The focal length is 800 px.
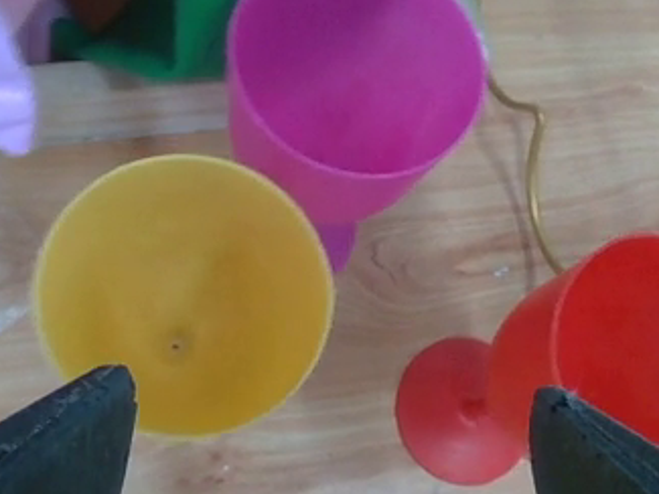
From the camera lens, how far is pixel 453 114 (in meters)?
0.277

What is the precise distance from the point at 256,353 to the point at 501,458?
17.4cm

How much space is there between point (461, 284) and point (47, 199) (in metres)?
0.215

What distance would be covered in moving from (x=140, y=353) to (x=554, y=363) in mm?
164

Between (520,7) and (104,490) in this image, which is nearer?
(104,490)

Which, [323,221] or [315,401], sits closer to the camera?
[323,221]

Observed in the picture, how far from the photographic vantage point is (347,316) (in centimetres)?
40.4

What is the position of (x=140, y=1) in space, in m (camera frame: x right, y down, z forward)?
(-0.092, -0.120, 0.394)

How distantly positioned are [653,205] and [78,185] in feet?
1.055

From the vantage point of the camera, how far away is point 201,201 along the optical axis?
0.258 m

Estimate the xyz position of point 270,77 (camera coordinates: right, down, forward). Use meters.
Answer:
(-0.023, -0.064, 0.307)

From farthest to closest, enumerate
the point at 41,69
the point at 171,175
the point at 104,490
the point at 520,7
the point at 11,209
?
the point at 520,7 → the point at 11,209 → the point at 41,69 → the point at 171,175 → the point at 104,490

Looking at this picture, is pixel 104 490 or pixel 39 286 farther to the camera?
pixel 39 286

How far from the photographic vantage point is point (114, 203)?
0.241 meters

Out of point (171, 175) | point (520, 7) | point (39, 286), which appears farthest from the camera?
point (520, 7)

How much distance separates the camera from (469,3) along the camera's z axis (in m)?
0.412

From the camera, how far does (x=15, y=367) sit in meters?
0.364

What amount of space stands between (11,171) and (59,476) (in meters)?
0.311

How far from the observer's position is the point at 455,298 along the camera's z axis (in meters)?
0.420

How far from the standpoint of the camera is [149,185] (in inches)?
9.59

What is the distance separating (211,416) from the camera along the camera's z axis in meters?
0.244

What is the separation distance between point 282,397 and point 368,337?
0.587 feet

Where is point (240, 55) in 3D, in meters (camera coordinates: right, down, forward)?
(-0.029, -0.062, 0.260)
